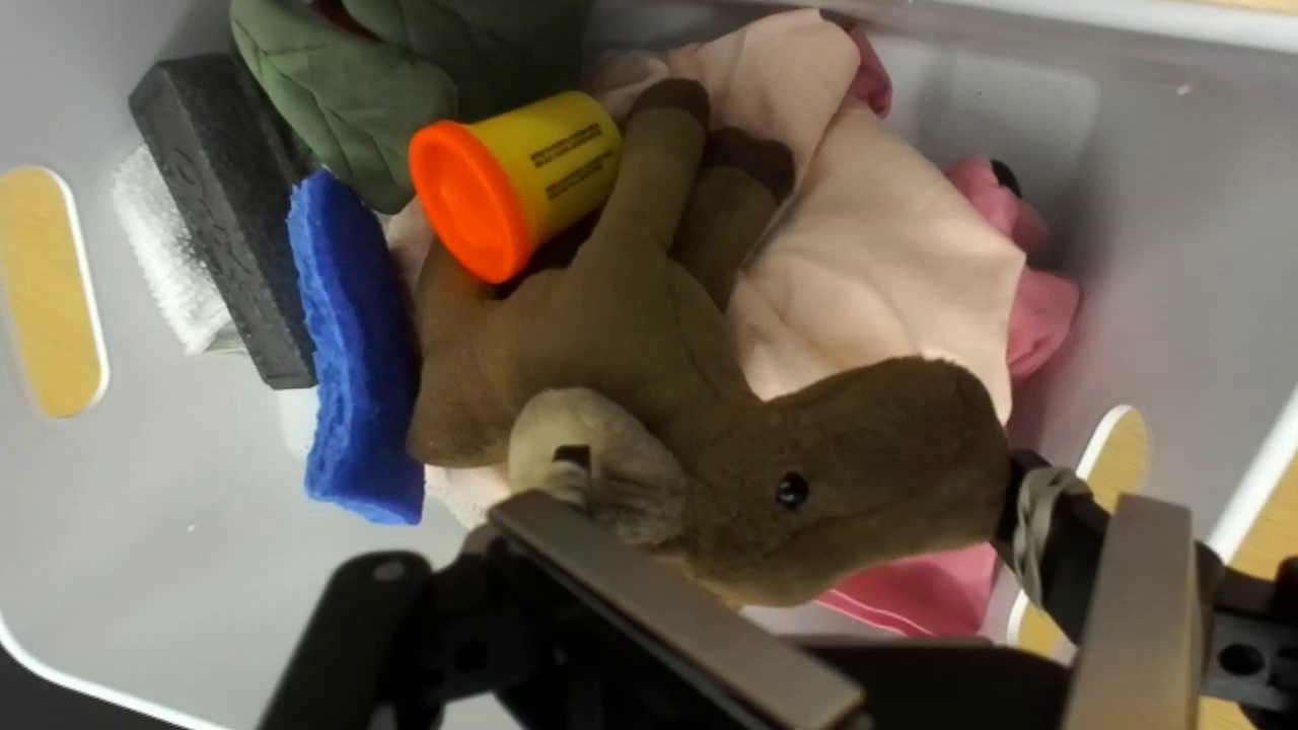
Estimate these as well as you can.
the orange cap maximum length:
4.6 centimetres.
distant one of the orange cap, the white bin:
The white bin.
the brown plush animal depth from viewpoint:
14.2 centimetres.
